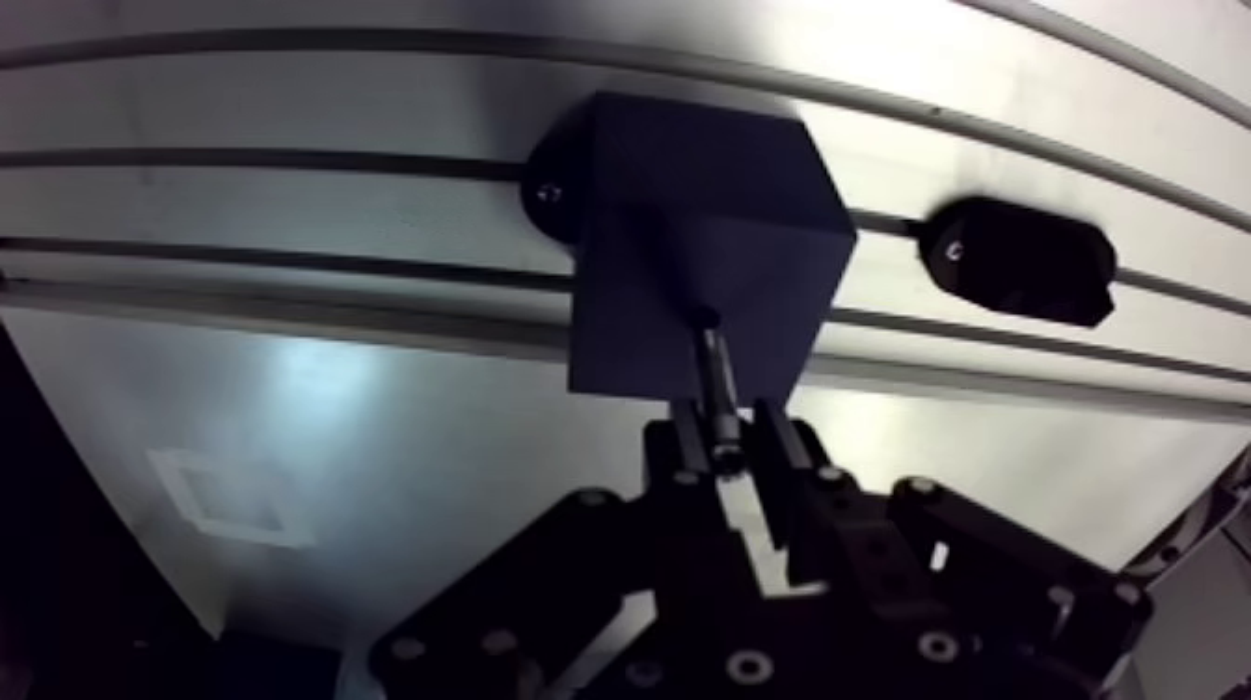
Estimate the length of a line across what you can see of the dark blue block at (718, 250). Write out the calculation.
Physical size ≈ 7.7 cm
Opposite edges: (577, 244), (849, 256)
Size in the image = sqrt((849 - 577)^2 + (256 - 244)^2) = 272 px
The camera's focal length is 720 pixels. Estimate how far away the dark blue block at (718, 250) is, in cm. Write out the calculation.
Depth = focal length * physical size / size in the image = 720 * 7.7 / 272 = 20.4 cm
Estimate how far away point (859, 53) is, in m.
0.214
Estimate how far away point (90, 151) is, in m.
0.241
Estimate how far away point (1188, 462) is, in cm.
36.2
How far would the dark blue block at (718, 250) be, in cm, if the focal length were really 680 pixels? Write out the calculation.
Depth = focal length * physical size / size in the image = 680 * 7.7 / 272 = 19.2 cm
